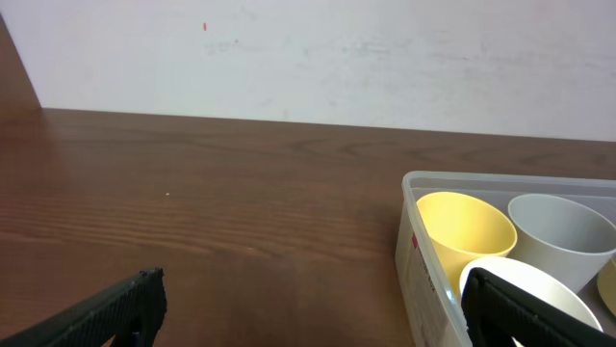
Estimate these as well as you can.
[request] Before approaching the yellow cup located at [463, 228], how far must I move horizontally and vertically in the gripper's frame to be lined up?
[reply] Aligning the claw with the yellow cup located at [463, 228] in the tool frame takes 13.9 cm right and 9.4 cm down.
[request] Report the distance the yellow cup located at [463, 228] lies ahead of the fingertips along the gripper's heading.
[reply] 16.3 cm more.
